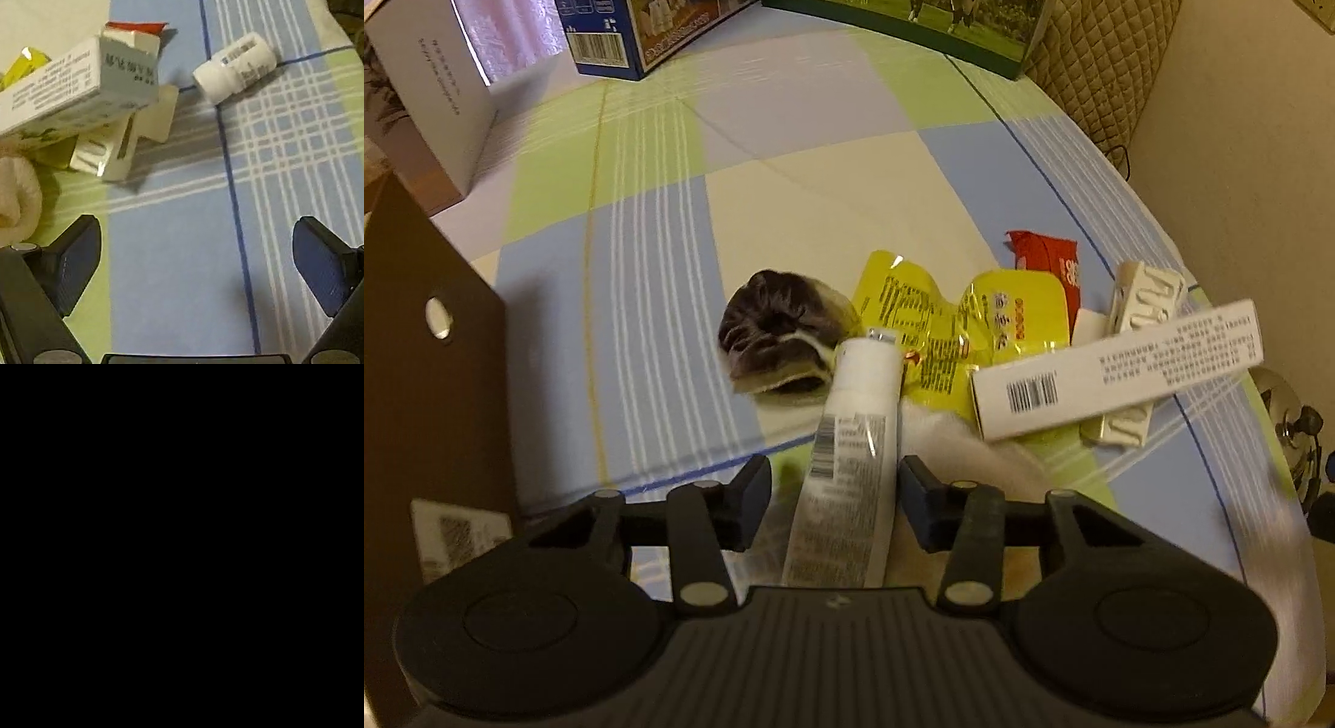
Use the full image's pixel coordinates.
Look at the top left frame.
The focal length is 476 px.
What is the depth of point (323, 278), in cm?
10.6
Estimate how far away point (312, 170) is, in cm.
25.2
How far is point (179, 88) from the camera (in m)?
0.311
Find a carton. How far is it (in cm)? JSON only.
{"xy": [65, 95], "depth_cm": 21.9}
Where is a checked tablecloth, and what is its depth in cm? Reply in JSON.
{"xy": [261, 181], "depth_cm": 25.8}
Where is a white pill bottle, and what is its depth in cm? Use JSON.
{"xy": [235, 67], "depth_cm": 27.9}
